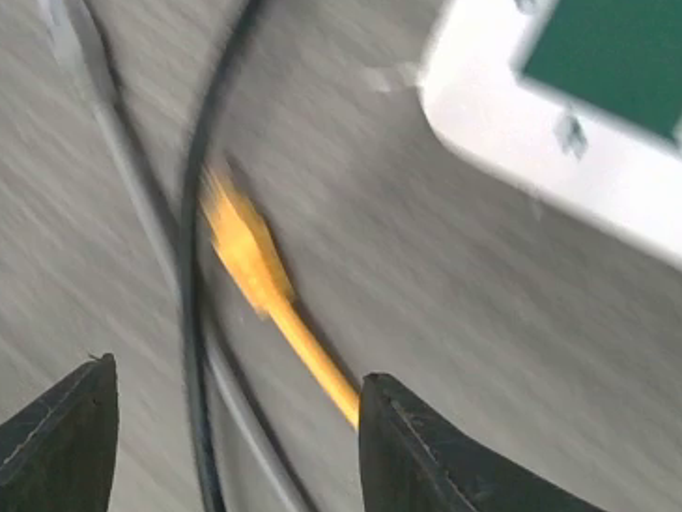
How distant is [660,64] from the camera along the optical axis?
6.92 inches

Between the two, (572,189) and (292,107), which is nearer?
(572,189)

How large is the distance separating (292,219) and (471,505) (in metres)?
0.139

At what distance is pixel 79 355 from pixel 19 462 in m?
0.169

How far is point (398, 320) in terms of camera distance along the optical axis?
0.684ft

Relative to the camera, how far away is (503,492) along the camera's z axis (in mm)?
88

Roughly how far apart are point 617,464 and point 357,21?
0.397ft

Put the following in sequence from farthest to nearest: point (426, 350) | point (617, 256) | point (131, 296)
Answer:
point (131, 296)
point (426, 350)
point (617, 256)

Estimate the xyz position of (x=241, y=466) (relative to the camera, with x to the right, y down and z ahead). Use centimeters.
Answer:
(-3.0, 6.2, 23.6)

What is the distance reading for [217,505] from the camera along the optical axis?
0.235 meters

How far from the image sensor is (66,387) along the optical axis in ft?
0.406

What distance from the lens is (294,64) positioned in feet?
0.682

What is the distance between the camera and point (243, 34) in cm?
20.9

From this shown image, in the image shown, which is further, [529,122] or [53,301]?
[53,301]

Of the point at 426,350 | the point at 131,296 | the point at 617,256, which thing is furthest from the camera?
the point at 131,296

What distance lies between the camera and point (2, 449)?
95mm

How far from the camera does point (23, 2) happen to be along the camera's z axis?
0.238m

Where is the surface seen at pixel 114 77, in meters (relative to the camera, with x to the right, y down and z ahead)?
(-0.066, -0.052, 0.230)

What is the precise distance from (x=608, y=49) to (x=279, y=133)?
0.080m

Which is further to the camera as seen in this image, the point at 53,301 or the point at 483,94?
the point at 53,301

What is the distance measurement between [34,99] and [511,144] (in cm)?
14.5

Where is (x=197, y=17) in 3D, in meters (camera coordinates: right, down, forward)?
(-0.039, -0.064, 0.216)

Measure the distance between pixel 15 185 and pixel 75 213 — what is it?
0.085 feet
